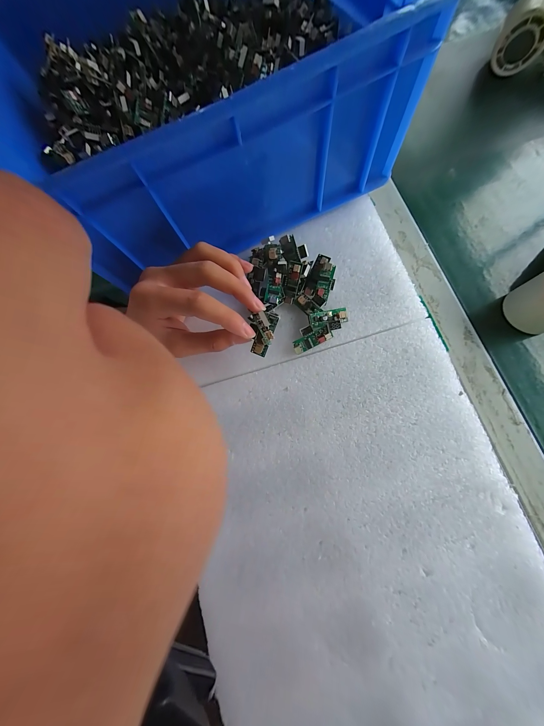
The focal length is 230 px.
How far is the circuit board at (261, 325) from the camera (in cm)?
19.0
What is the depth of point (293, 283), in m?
0.227
